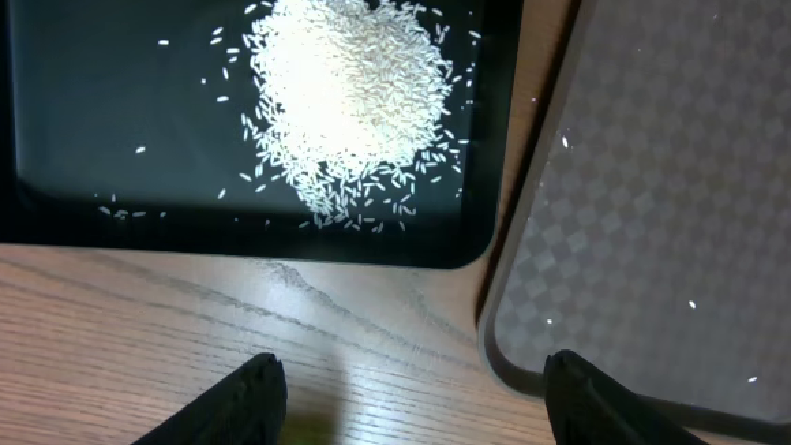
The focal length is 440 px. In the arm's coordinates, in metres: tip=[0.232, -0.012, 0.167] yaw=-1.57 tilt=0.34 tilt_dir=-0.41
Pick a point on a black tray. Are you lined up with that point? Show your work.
Black tray: pixel (87, 93)
Where the gripper would land: (368, 233)
Error right in the image ≈ -0.151 m
Error up in the image ≈ 0.078 m
Image right, in the arm's axes = (cos(yaw), sin(yaw)) = (cos(-1.57), sin(-1.57)) = (0.001, -1.000)
Image up, in the arm's axes = (-sin(yaw), cos(yaw)) = (1.000, 0.001)
Move = error right × image right + error up × image up = -0.151 × (0.001, -1.000) + 0.078 × (1.000, 0.001) = (0.078, 0.151) m
Target = tip + move = (0.232, -0.012) + (0.078, 0.151) = (0.310, 0.139) m
Length of the move = √(0.078² + 0.151²) = 0.170 m
Lined up (within 0.02 m)? 0.170 ≥ 0.02, so no
